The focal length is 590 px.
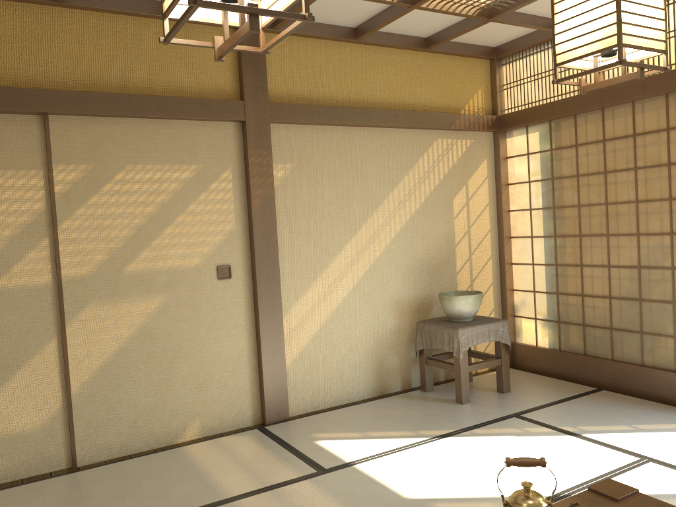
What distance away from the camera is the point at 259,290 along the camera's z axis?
14.0 ft

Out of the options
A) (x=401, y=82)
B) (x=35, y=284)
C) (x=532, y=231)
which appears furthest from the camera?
(x=532, y=231)

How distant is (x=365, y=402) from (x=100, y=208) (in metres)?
2.48

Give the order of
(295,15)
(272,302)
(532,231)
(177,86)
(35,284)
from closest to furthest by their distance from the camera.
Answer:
1. (295,15)
2. (35,284)
3. (177,86)
4. (272,302)
5. (532,231)

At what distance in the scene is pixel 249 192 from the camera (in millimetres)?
4245

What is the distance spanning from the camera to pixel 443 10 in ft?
13.6

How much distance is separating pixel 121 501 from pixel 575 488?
2411 mm

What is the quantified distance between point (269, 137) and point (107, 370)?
1.95 m

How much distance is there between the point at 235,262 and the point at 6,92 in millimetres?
1767

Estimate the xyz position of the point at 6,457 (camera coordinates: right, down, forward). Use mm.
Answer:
(-2016, 1242, 3557)

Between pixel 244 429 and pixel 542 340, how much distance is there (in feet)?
9.14

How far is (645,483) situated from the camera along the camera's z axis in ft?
9.92

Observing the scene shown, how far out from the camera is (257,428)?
4225mm

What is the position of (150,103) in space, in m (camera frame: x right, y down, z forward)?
(-1.24, -0.99, 3.87)

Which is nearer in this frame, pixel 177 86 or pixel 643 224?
pixel 177 86

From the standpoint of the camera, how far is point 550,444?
361 cm

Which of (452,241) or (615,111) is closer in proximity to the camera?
(615,111)

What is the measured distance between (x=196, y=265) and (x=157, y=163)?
0.75 metres

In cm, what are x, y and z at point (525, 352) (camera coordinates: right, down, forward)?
(174, 92, 542)

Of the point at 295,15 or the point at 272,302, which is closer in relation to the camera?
the point at 295,15

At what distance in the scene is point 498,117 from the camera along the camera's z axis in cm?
544

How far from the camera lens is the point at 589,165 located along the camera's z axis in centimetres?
476

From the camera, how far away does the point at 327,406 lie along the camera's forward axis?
15.2 feet
